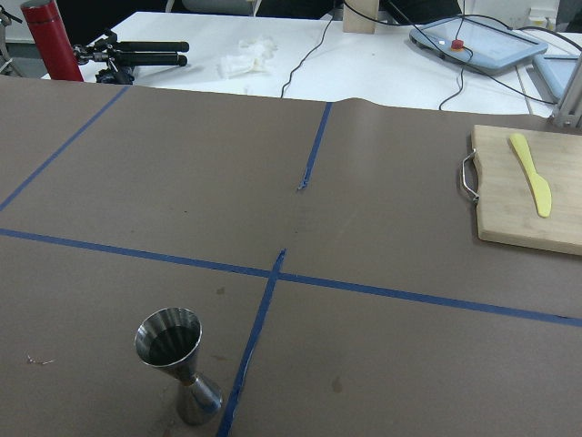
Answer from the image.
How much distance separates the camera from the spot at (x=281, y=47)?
118.8 cm
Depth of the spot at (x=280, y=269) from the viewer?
48.8 cm
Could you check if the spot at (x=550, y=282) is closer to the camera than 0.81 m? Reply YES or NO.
YES
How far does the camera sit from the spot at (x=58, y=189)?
60.5 cm
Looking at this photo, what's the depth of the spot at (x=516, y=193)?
54.0 cm
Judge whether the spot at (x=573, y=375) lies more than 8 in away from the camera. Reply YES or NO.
YES
